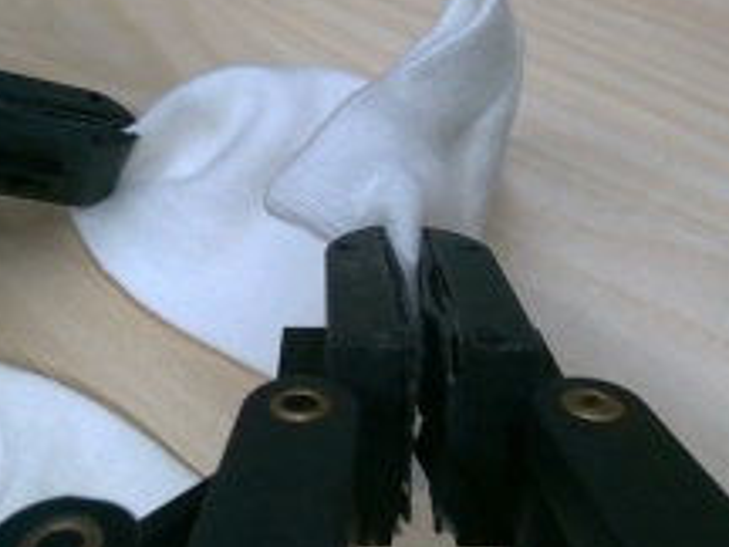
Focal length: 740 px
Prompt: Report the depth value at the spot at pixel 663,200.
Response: approximately 0.175 m

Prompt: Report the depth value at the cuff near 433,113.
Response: approximately 0.108 m

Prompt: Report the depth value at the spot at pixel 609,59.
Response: approximately 0.193 m

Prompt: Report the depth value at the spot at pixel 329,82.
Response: approximately 0.201 m

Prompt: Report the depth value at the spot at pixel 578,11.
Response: approximately 0.201 m

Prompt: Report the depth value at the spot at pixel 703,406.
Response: approximately 0.156 m

